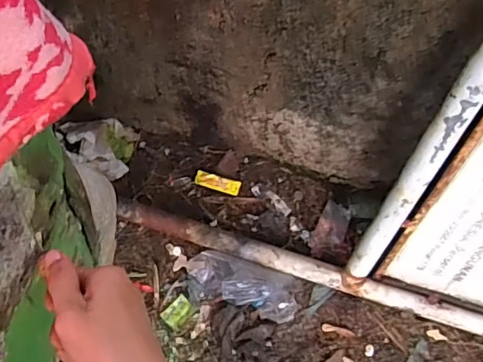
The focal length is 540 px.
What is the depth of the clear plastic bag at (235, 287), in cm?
139.7
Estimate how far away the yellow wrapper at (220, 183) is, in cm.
149.3
